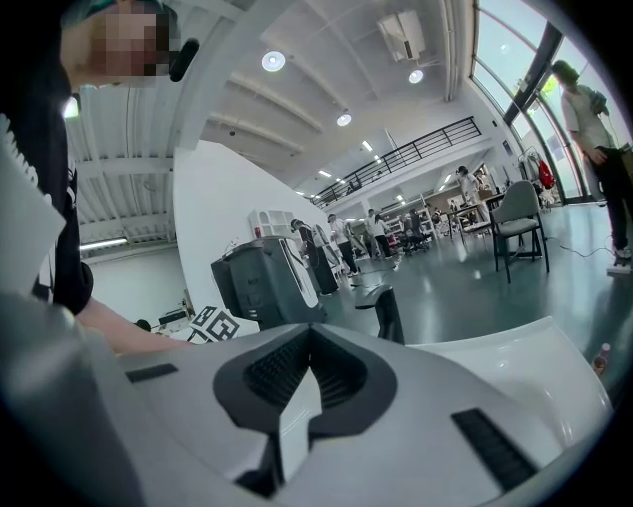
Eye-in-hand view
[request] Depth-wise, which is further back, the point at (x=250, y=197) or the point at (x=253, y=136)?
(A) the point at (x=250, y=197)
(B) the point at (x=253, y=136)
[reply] B
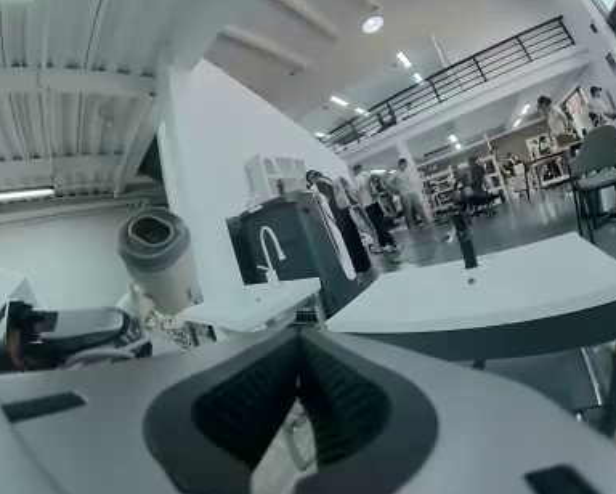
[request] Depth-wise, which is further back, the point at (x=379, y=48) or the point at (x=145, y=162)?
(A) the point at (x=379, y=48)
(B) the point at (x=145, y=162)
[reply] A
